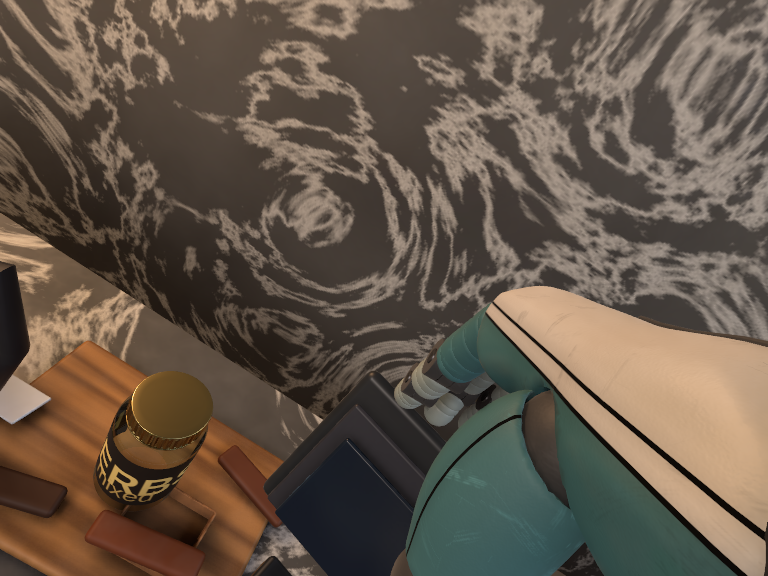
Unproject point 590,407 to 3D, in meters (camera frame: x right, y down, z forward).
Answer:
(0.032, 0.018, 0.071)

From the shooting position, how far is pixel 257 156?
107.5 cm

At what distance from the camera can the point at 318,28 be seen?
90.8 centimetres

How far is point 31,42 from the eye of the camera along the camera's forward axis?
106.7cm

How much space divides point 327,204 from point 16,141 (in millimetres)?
868

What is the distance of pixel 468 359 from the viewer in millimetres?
154

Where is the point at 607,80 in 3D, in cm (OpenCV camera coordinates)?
(40.6, -37.7, 83.7)

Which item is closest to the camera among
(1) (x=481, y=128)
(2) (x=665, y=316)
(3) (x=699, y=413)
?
(3) (x=699, y=413)

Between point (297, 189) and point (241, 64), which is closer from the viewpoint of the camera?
point (241, 64)

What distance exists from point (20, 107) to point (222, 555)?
1228 mm

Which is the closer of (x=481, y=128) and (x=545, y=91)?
(x=545, y=91)

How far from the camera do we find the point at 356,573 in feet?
0.85

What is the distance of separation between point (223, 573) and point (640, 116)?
3.208 feet

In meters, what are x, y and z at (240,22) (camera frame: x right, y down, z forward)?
(-0.292, -0.540, 0.937)

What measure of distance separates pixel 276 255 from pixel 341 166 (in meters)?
0.31

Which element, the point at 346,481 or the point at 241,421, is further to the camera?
the point at 241,421

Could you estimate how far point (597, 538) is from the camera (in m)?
0.07

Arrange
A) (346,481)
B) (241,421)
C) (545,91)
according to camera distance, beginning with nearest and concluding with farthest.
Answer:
(346,481)
(241,421)
(545,91)

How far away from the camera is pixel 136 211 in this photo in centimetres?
123.8

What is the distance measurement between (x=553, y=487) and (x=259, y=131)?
108.5cm

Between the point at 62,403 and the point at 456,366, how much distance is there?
0.59 metres

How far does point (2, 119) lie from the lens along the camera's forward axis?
119.3cm

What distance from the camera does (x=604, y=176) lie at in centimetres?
91.8
